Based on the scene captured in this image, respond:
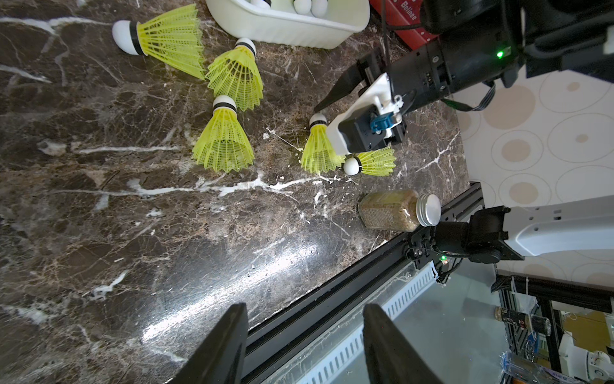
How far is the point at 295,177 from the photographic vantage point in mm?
315

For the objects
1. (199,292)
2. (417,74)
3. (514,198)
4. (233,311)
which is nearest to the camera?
(233,311)

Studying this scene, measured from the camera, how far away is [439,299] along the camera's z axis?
48.9 cm

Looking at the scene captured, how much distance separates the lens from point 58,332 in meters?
0.180

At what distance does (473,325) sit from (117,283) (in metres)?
0.767

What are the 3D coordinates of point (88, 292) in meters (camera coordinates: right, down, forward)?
(-0.193, 0.084, 0.192)

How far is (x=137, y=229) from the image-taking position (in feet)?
0.700

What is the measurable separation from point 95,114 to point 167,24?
0.343 feet

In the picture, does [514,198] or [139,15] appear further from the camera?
[514,198]

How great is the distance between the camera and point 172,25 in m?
0.201

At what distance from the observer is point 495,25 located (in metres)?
0.177

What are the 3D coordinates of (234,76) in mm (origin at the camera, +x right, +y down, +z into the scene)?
(-87, -134, 268)

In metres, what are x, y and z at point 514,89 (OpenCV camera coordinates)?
(0.552, -0.253, 0.562)

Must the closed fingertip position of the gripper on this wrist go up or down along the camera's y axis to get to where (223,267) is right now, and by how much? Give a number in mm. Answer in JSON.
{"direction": "down", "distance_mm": 33}

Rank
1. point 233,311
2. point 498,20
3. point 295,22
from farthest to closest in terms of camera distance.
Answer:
point 295,22
point 498,20
point 233,311

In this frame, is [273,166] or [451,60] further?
[273,166]

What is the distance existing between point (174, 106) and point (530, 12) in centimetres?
32.0

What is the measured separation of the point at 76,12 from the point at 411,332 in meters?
0.641

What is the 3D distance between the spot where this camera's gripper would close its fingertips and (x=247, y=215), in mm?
193

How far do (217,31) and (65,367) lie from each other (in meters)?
0.354

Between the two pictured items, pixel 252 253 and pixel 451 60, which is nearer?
pixel 451 60

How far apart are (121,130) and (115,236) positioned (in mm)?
97

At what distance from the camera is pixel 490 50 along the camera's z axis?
7.26 inches

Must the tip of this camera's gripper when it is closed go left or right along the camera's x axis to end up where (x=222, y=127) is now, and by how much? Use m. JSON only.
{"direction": "left", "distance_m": 0.083}

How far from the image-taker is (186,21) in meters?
0.200

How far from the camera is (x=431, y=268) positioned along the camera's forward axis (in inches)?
18.89

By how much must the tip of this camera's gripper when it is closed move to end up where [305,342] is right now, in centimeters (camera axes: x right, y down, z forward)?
(0.2, 14.7, 20.6)
